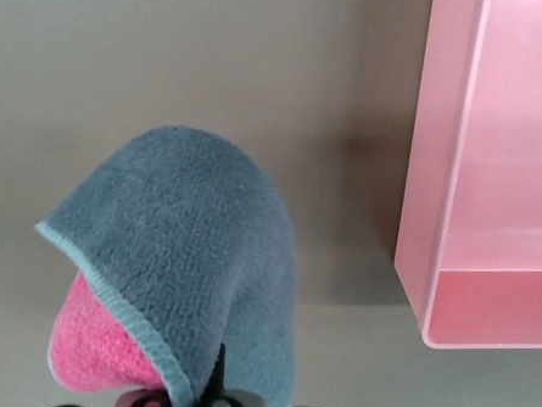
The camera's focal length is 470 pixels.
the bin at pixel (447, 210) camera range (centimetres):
33
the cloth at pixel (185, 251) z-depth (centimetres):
14
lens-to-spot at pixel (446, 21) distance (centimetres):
35
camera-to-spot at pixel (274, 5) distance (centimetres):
37
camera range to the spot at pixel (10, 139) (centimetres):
39
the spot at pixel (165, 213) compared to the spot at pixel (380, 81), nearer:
spot at pixel (165, 213)
